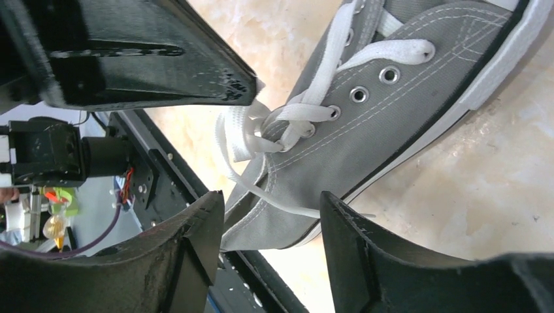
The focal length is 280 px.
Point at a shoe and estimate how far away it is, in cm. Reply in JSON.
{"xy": [414, 58], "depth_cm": 11.9}
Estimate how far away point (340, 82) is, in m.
0.138
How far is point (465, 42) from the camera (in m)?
0.118
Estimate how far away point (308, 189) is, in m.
0.172
